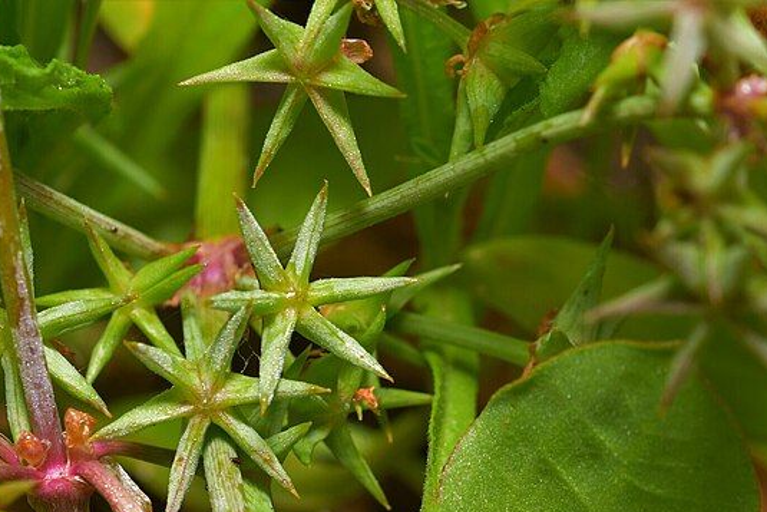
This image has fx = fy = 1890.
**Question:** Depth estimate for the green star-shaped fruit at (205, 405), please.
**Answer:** 13.5 centimeters.

